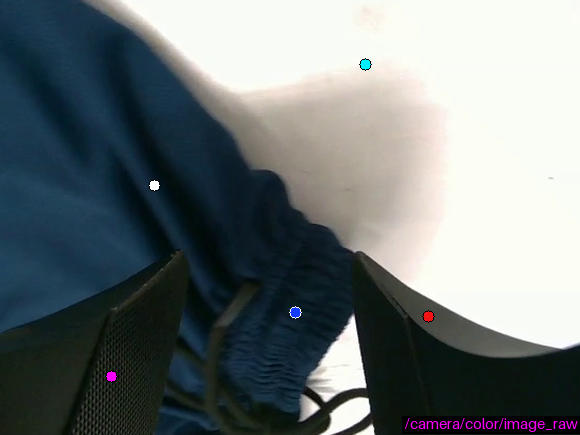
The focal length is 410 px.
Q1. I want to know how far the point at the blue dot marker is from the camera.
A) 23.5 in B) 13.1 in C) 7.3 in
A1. C

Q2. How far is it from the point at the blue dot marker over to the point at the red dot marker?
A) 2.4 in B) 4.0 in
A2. B

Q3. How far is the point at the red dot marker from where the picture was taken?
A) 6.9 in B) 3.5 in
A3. B

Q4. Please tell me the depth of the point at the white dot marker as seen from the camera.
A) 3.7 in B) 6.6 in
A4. B

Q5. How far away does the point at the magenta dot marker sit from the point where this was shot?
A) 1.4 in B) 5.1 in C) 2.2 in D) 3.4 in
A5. D

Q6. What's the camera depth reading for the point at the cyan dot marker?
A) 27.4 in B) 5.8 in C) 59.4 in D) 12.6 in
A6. B

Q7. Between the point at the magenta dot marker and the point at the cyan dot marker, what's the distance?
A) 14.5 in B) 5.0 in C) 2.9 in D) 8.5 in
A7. B

